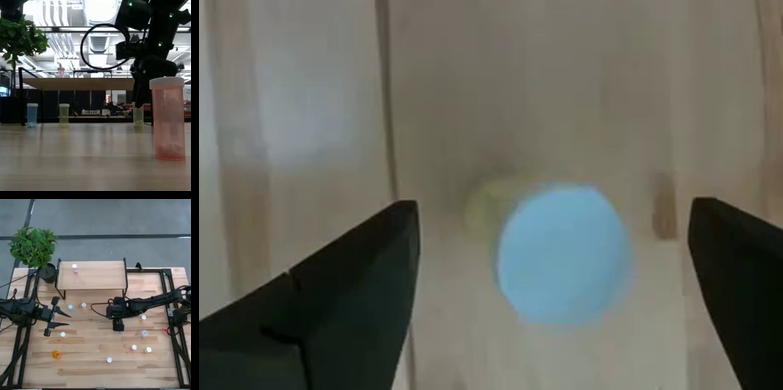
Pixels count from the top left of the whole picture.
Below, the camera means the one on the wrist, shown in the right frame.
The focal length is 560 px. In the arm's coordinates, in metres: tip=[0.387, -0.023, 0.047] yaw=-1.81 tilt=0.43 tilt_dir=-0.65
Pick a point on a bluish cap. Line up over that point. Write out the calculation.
Bluish cap: at (561, 252)
Where the gripper would land: (568, 230)
Error right in the image ≈ -0.002 m
Error up in the image ≈ -0.003 m
Image right, in the arm's axes = (cos(yaw), sin(yaw)) = (cos(-1.81), sin(-1.81)) = (-0.237, -0.972)
Image up, in the arm's axes = (-sin(yaw), cos(yaw)) = (0.972, -0.237)
Move = error right · image right + error up · image up = -0.002 · (-0.237, -0.972) + (-0.003) · (0.972, -0.237) = (-0.002, 0.003) m
Goal = tip + move = (0.387, -0.023) + (-0.002, 0.003) = (0.385, -0.020) m
Length of the move = √((-0.002)² + 0.003²) = 0.004 m
Lined up already (within 0.02 m)? 0.004 < 0.02, so yes
